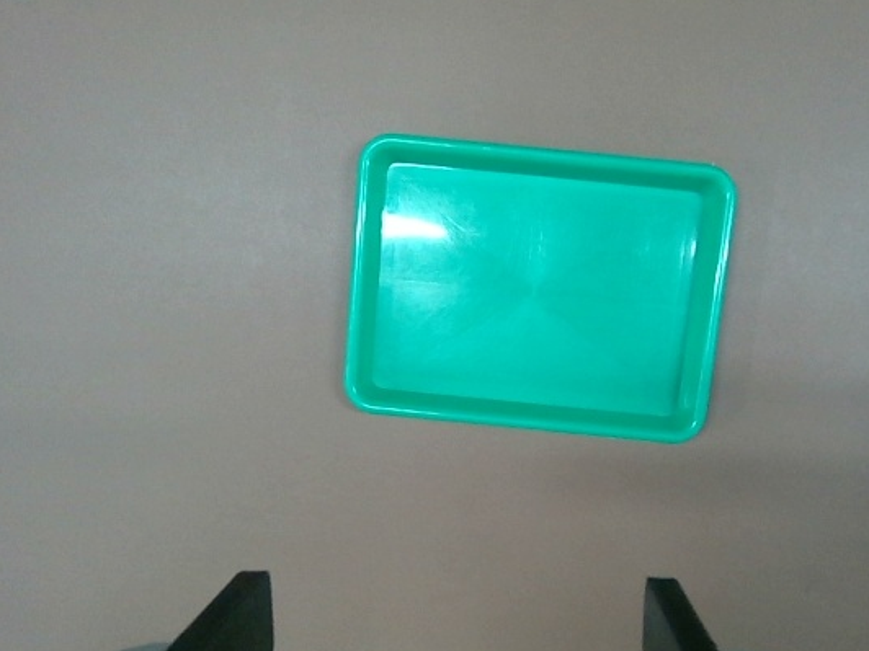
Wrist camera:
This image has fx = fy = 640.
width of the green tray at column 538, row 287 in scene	33.5cm
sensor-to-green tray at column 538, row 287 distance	59.6cm
